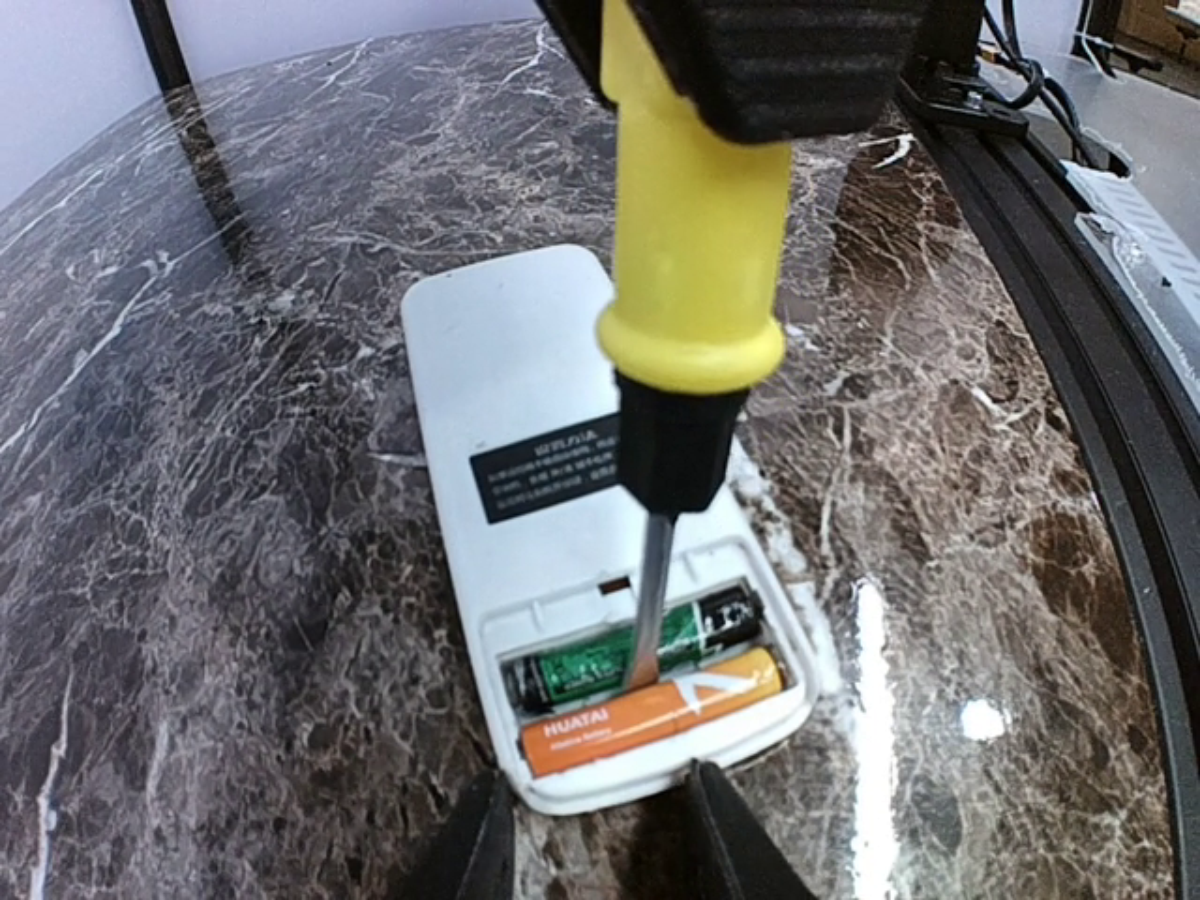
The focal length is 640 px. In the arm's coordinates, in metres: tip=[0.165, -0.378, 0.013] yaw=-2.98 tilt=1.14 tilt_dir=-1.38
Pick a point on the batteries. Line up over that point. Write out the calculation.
Batteries: at (657, 717)
Going straight down, the gripper lands at: (599, 793)
Error right in the picture ≈ 0.010 m
Error up in the picture ≈ 0.011 m
Picture right, in the arm's axes = (cos(yaw), sin(yaw)) = (cos(-2.98), sin(-2.98)) = (-0.987, -0.161)
Picture up, in the arm's axes = (-sin(yaw), cos(yaw)) = (0.161, -0.987)
Move = error right × picture right + error up × picture up = 0.010 × (-0.987, -0.161) + 0.011 × (0.161, -0.987) = (-0.008, -0.012) m
New position = tip + move = (0.165, -0.378) + (-0.008, -0.012) = (0.157, -0.390) m
Length of the move = √((-0.008)² + (-0.012)²) = 0.014 m
Lined up before moving (within 0.02 m)? 0.014 < 0.02, so yes
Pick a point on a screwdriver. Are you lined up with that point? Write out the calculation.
Screwdriver: at (694, 246)
Going straight down, the gripper lands at: (599, 793)
Error right in the picture ≈ 0.014 m
Error up in the picture ≈ 0.027 m
Picture right, in the arm's axes = (cos(yaw), sin(yaw)) = (cos(-2.98), sin(-2.98)) = (-0.987, -0.161)
Picture up, in the arm's axes = (-sin(yaw), cos(yaw)) = (0.161, -0.987)
Move = error right × picture right + error up × picture up = 0.014 × (-0.987, -0.161) + 0.027 × (0.161, -0.987) = (-0.009, -0.029) m
New position = tip + move = (0.165, -0.378) + (-0.009, -0.029) = (0.156, -0.407) m
Length of the move = √((-0.009)² + (-0.029)²) = 0.030 m
Lined up (within 0.02 m)? 0.030 ≥ 0.02, so no
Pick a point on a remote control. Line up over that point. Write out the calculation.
Remote control: at (510, 345)
Going straight down, the gripper lands at: (599, 793)
Error right in the picture ≈ -0.017 m
Error up in the picture ≈ 0.090 m
Picture right, in the arm's axes = (cos(yaw), sin(yaw)) = (cos(-2.98), sin(-2.98)) = (-0.987, -0.161)
Picture up, in the arm's axes = (-sin(yaw), cos(yaw)) = (0.161, -0.987)
Move = error right × picture right + error up × picture up = -0.017 × (-0.987, -0.161) + 0.090 × (0.161, -0.987) = (0.031, -0.086) m
New position = tip + move = (0.165, -0.378) + (0.031, -0.086) = (0.196, -0.464) m
Length of the move = √(0.031² + (-0.086)²) = 0.091 m
Lined up before moving (within 0.02 m)? 0.091 ≥ 0.02, so no
